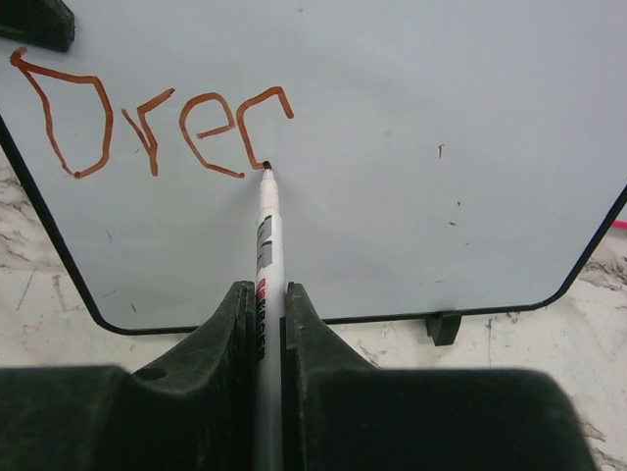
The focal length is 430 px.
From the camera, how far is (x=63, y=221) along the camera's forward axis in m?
0.209

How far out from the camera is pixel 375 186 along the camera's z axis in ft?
0.692

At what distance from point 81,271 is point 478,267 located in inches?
9.06

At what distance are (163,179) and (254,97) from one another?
59 millimetres

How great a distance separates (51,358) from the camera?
275 mm

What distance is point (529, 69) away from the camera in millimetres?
182

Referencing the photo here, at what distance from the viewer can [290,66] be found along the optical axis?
17.0 centimetres

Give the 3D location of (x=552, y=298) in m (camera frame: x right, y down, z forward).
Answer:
(0.160, 0.043, 0.293)

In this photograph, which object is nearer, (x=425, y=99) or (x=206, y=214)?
(x=425, y=99)

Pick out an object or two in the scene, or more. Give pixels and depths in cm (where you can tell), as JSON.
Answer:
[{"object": "black-framed whiteboard", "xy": [419, 146], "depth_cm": 20.0}, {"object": "white marker", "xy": [266, 244]}]

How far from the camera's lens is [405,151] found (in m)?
0.201

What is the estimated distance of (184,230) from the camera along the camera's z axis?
0.216m

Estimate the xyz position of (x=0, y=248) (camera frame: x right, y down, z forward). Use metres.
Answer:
(-0.222, 0.009, 0.285)

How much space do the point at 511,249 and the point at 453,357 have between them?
0.097m

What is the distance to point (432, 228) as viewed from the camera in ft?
0.765

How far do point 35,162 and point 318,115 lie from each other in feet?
0.434

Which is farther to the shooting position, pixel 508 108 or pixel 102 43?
pixel 508 108
